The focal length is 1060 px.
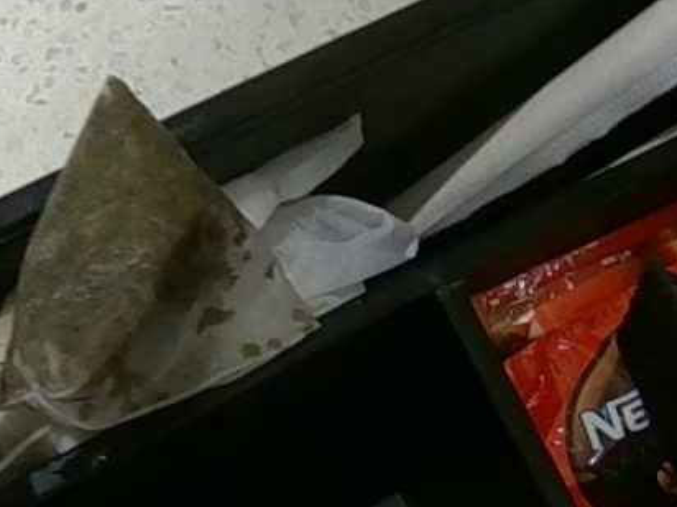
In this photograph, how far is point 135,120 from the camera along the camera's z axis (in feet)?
0.504

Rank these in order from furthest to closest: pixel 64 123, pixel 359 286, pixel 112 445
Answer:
pixel 64 123
pixel 359 286
pixel 112 445

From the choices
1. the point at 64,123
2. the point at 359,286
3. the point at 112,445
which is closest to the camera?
the point at 112,445

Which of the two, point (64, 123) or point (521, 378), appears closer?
point (521, 378)

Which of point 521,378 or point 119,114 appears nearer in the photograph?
point 119,114

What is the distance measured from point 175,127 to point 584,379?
86 mm

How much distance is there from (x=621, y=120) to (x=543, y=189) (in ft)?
0.059

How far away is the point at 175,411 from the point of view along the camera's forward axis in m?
0.151

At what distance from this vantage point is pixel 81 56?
26.7 centimetres

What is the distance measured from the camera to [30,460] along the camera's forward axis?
0.482 feet

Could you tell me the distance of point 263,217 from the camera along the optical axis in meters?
0.173

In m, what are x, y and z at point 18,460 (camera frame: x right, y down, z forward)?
(-0.047, 0.030, 0.147)

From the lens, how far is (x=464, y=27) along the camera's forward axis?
0.178m

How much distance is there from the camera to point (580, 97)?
0.636 ft

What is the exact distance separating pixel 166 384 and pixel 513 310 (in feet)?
0.224

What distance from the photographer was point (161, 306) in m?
0.146

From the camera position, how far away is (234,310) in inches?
6.05

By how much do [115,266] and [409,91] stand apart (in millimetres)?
63

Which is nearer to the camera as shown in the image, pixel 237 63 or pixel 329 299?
pixel 329 299

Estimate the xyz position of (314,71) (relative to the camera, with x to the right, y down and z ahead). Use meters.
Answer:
(-0.005, -0.028, 0.169)

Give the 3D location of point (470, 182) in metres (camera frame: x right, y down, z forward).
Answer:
(0.021, -0.012, 0.186)

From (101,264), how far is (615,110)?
0.324ft

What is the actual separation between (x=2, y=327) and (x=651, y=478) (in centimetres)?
12.1
